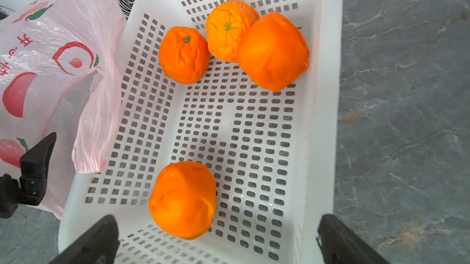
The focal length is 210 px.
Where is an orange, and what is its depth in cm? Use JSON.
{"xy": [183, 195], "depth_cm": 20.6}
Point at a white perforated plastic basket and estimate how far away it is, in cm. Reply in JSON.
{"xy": [261, 135], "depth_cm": 25.5}
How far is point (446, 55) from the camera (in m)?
0.190
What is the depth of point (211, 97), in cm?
31.3
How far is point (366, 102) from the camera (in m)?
0.211
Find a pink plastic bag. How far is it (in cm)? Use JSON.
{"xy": [30, 61], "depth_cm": 28.3}
